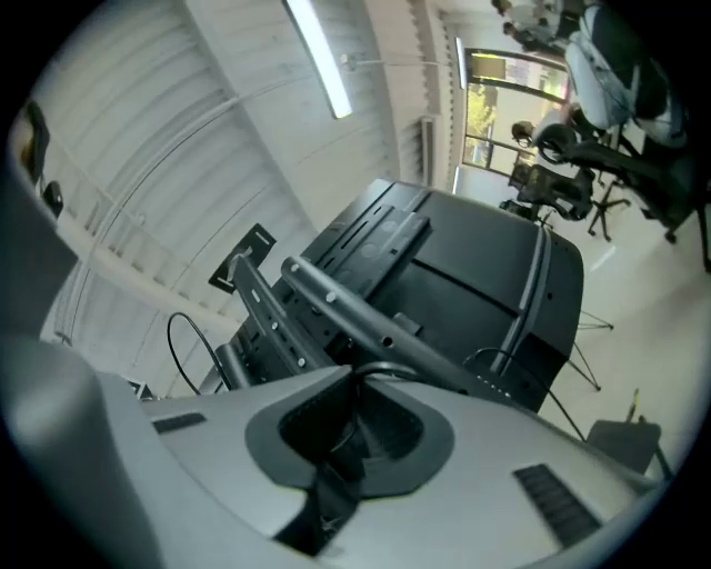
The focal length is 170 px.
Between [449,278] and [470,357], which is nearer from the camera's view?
[470,357]

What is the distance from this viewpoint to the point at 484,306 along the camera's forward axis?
264mm

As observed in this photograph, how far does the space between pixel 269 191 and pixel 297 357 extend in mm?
1771

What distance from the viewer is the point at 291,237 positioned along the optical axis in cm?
193.2

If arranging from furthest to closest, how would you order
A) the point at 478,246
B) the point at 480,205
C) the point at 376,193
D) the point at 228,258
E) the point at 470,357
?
the point at 376,193 > the point at 228,258 > the point at 480,205 > the point at 478,246 > the point at 470,357

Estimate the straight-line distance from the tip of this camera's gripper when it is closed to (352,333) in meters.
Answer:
0.098

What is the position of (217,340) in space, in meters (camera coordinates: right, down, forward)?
(-1.677, 0.710, 1.645)

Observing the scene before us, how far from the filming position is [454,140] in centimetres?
325.0

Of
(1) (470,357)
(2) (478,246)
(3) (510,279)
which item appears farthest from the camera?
(2) (478,246)

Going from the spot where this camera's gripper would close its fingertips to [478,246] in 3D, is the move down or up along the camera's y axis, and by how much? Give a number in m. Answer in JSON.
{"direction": "up", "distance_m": 0.134}

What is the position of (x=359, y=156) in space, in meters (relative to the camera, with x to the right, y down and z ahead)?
(0.062, -1.860, 2.135)

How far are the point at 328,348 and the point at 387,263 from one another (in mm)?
166

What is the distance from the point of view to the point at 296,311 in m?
0.295

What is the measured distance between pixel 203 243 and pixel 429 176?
14.875ft

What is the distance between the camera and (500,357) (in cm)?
21.5

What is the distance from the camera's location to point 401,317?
292 millimetres

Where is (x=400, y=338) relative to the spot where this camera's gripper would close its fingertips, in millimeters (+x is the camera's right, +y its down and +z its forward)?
(56, 8, 68)

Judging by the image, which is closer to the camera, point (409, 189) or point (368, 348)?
point (368, 348)

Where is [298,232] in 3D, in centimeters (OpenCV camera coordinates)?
(-70.3, -61.2, 197.2)

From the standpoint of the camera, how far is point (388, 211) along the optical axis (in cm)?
34.2

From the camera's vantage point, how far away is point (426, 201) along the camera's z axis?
0.448 m

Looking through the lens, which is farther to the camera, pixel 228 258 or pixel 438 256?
pixel 228 258

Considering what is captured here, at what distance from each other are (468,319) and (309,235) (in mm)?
2126

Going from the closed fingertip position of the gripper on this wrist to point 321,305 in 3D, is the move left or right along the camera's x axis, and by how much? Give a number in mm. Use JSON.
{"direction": "left", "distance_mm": 40}

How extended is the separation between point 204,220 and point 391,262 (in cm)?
169.5

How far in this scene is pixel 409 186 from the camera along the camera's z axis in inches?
20.37

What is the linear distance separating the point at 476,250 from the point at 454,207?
160mm
